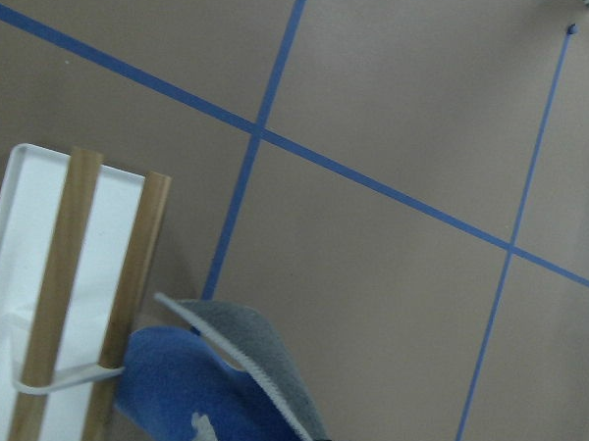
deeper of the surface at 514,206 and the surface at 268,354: surface at 514,206
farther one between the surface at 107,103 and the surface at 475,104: surface at 475,104
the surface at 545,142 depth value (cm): 63.5
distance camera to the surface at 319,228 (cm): 46.1
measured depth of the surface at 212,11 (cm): 38.4
